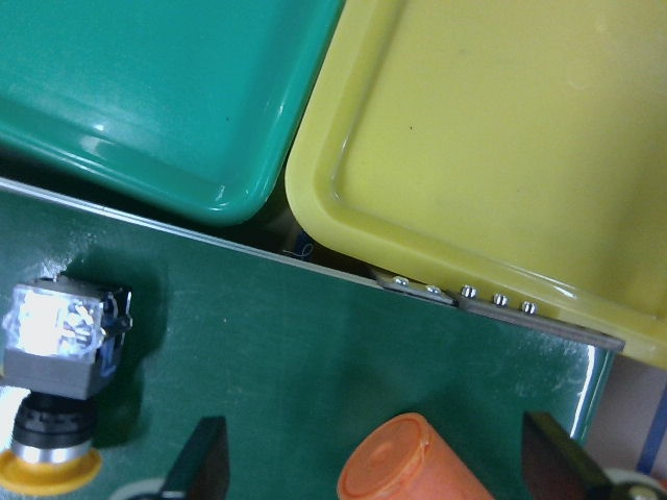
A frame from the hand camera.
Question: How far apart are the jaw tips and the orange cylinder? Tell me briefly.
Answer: The gap between the jaw tips and the orange cylinder is about 0.030m.

